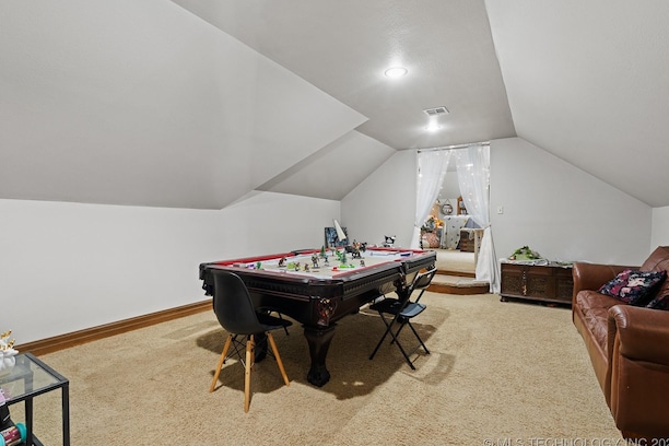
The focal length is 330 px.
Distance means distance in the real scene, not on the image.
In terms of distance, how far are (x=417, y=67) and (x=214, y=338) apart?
10.7ft

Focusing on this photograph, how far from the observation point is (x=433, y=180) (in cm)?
606

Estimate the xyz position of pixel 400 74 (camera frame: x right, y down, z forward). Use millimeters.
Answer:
(634, -1419, 3154)

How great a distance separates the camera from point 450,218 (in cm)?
1050

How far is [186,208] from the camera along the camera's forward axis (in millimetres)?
4198

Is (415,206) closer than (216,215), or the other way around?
(216,215)

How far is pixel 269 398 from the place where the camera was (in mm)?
2218

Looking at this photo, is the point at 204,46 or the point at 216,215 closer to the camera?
the point at 204,46

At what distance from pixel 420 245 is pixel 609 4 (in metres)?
5.17

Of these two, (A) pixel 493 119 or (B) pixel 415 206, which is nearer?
(A) pixel 493 119

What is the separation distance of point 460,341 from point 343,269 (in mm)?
1495

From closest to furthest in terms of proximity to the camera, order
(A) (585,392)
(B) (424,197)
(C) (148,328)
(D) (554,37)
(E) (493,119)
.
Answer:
1. (D) (554,37)
2. (A) (585,392)
3. (C) (148,328)
4. (E) (493,119)
5. (B) (424,197)

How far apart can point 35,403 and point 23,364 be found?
868mm

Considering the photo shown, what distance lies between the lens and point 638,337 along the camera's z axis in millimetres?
1680

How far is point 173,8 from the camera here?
85.1 inches

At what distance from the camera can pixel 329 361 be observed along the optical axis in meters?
2.79

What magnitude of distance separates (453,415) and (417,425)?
27 cm

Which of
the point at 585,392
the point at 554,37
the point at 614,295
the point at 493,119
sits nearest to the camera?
the point at 554,37

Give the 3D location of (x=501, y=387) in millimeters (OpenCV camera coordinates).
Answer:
(1208, 1191, 2385)

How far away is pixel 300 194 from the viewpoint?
5.89 m

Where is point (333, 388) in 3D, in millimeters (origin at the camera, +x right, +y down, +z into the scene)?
(-3, 1185, 2352)

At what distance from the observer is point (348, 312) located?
254cm

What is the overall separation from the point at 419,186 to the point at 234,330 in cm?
482
